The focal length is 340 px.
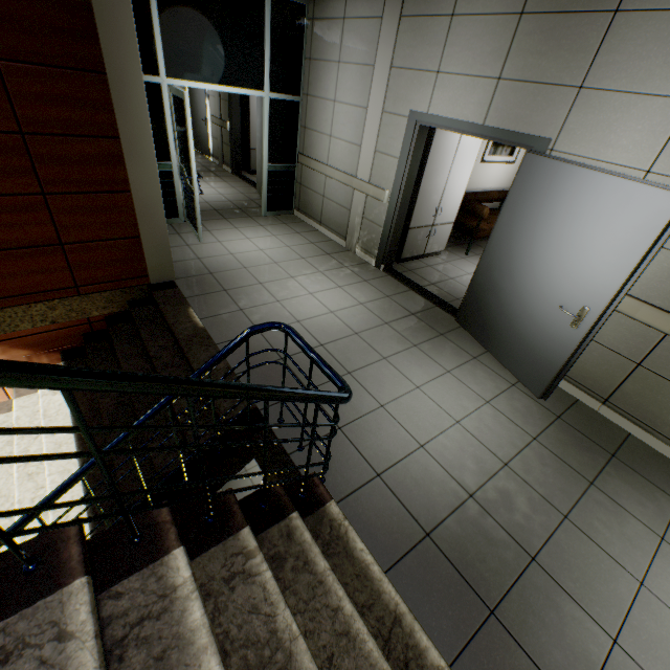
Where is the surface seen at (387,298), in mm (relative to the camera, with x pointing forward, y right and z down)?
(4770, 753, -514)

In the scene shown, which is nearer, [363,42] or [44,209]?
[44,209]

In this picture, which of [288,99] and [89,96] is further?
[288,99]

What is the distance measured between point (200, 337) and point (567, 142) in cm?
403

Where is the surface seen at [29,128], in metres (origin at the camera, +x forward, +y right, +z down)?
(2.90, -2.64, -1.79)

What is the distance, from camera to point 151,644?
3.77 feet

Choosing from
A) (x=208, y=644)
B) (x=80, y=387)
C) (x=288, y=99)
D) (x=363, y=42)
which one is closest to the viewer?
(x=80, y=387)

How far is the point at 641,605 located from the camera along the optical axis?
6.86 ft

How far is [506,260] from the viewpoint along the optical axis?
12.0ft

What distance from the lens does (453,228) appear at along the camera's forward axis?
658cm

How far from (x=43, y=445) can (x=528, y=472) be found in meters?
4.64

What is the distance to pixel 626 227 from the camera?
8.53 ft

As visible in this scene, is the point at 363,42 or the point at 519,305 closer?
the point at 519,305

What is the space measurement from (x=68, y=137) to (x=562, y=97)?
453cm

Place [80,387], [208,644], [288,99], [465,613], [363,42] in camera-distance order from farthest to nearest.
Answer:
[288,99], [363,42], [465,613], [208,644], [80,387]

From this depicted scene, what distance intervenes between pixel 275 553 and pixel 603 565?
2.22 meters

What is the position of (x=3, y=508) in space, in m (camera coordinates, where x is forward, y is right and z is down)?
(3.10, -3.07, 1.60)

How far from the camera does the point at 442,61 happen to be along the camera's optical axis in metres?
3.83

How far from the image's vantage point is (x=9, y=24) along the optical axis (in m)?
2.54

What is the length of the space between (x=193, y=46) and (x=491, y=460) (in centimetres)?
640

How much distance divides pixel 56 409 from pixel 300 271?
11.1 ft

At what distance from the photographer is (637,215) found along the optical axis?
2.53m

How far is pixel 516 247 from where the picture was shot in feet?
11.5
